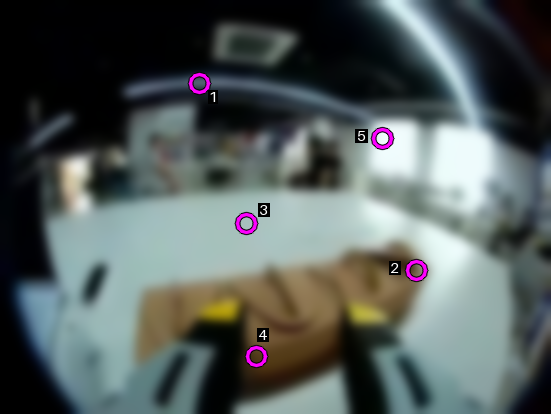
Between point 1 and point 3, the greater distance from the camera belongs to point 1.
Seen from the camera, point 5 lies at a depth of 14.1 feet.
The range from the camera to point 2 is 0.7 feet.
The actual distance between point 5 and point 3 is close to 17.2 feet.
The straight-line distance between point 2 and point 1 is 13.1 feet.
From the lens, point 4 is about 0.4 feet away.
